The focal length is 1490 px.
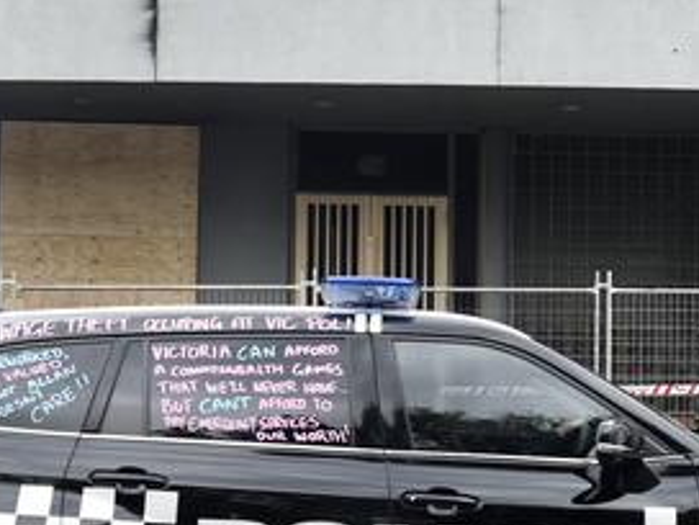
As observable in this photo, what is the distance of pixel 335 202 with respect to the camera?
17.4m

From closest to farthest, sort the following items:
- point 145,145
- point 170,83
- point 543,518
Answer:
point 543,518, point 170,83, point 145,145

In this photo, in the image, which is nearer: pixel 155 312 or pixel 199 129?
pixel 155 312

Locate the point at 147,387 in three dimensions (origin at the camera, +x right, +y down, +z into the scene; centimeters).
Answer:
(-75, 47, 558)

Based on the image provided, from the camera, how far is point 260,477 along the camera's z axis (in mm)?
5370

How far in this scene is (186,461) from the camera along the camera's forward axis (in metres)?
5.42

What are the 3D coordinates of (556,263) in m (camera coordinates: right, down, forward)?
(2.41, 0.01, 17.31)

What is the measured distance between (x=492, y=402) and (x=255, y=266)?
11.7m

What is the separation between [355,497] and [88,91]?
1035 cm

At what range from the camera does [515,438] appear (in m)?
5.49

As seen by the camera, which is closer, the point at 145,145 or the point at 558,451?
the point at 558,451

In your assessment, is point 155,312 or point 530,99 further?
point 530,99

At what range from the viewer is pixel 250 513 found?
17.4ft

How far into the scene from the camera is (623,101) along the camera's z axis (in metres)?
15.1

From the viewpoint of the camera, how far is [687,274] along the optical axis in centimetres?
1726

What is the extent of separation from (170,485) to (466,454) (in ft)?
3.55

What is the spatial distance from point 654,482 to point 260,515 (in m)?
1.44

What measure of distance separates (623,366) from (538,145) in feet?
12.3

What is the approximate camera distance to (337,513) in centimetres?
532

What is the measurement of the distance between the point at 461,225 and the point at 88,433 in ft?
40.4

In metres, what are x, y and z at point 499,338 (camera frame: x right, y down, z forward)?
(0.57, 0.29, 5.61)

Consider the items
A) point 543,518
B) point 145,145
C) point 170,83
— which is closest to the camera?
point 543,518

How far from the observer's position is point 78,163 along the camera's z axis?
55.4ft
